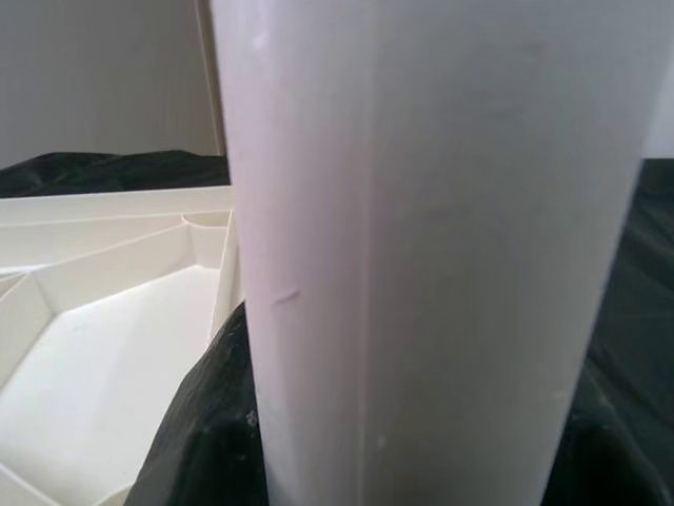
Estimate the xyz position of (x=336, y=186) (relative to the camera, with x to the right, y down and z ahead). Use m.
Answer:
(0.000, -0.007, 0.049)

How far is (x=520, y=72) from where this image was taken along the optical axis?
0.144 ft

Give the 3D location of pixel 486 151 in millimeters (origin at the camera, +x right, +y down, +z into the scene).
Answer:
(16, -11, 47)

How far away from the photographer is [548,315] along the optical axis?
0.057 meters

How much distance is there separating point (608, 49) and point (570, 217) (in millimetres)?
19

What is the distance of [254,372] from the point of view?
0.204ft

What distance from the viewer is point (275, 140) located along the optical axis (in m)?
0.051

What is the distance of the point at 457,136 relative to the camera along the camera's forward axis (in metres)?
0.046

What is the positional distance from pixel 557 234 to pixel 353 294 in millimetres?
26

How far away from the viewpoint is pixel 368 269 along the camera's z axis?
0.051 metres

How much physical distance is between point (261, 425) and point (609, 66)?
0.206ft

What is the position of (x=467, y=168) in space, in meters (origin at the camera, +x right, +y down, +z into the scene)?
(0.014, -0.009, 0.047)

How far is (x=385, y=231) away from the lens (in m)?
0.049

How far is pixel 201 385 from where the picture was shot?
6.2 centimetres

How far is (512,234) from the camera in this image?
51 millimetres

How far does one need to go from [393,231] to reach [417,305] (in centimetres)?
1.0
